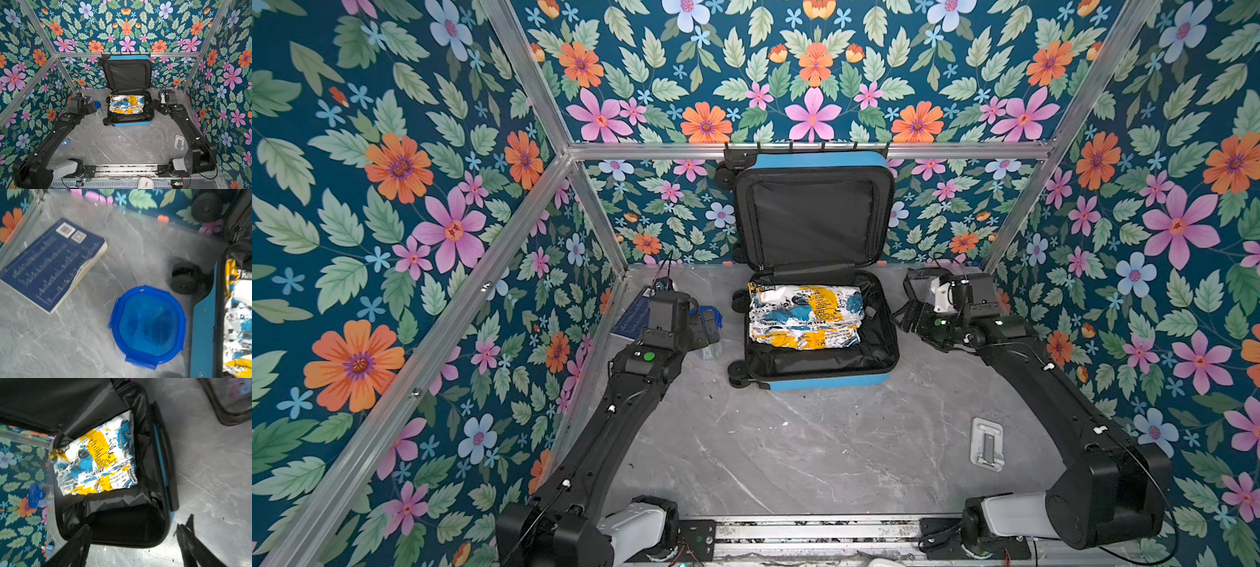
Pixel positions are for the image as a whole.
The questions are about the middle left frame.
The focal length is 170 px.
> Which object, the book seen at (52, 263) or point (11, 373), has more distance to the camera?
I'd go with the book seen at (52, 263).
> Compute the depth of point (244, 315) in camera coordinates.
It's 25.7 centimeters away.
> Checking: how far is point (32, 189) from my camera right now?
About 50.9 centimeters.
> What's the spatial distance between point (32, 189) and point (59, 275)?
Approximately 29.5 centimeters.
